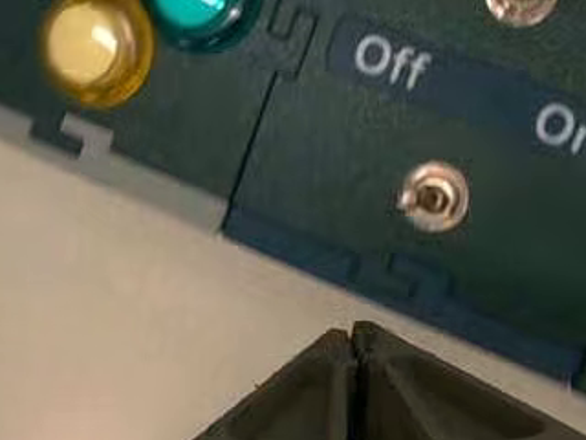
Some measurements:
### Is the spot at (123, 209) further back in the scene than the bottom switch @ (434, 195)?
yes

